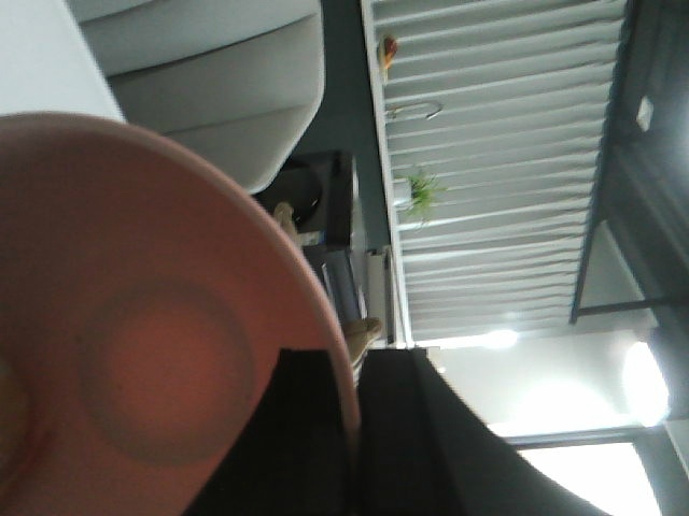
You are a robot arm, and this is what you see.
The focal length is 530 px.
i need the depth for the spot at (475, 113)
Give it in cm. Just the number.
246.6
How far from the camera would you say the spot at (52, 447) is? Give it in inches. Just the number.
6.4
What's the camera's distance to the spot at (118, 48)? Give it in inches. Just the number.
36.2
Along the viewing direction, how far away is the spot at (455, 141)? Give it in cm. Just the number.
256.4
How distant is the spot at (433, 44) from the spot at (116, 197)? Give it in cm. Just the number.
236.8
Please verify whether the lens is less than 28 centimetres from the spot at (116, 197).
Yes
